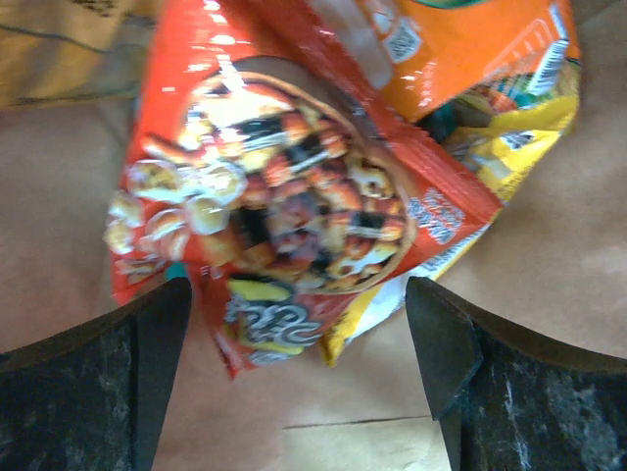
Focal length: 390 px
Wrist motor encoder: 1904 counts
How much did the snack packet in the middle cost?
Can't tell from the photo.
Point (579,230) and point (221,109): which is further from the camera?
point (579,230)
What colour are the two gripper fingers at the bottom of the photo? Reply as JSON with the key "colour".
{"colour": "black"}
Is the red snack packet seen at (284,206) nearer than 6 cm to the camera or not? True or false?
false
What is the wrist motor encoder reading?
The wrist motor encoder reads 1904 counts.
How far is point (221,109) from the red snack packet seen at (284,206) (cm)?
2.9 cm
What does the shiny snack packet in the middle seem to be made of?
Thin plastic film
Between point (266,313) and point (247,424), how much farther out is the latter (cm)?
8.8 cm
